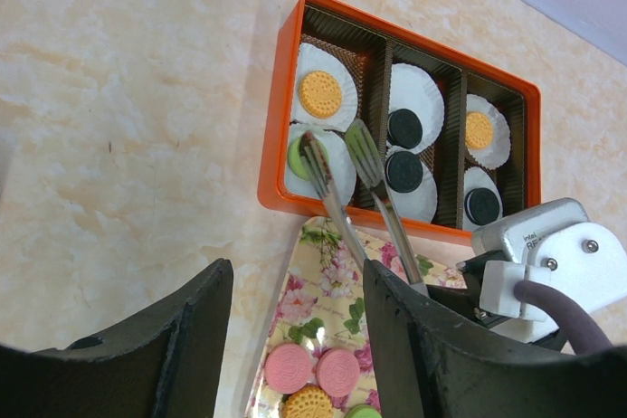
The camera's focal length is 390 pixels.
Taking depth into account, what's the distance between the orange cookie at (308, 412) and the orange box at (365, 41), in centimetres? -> Approximately 38 centimetres
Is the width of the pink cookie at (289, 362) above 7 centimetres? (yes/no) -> No
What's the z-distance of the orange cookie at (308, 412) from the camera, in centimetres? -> Approximately 35 centimetres
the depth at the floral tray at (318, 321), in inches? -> Approximately 15 inches
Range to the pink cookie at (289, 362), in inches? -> Approximately 14 inches
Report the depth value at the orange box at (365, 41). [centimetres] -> Approximately 42 centimetres
